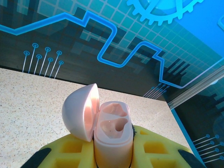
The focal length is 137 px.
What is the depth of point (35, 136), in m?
0.380
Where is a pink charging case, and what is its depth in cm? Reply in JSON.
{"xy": [113, 138], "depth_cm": 6.8}
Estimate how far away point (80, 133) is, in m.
0.064
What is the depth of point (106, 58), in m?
0.532
